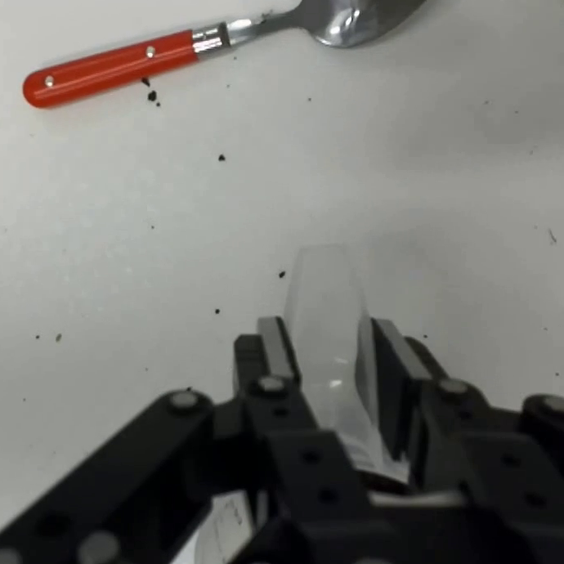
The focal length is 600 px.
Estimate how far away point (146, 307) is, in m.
0.29
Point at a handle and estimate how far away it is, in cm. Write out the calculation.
Location: (79, 78)
Opposite edges: (25, 94), (194, 46)
Size in pixels = √((194 - 25)² + (94 - 46)²) = 176 px
Real size ≈ 8.3 cm
Distance from the camera = focal length × real size / size in pixels = 600 × 8.3 / 176 = 28.3 cm
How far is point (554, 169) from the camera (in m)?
0.24
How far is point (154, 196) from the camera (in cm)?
28.2
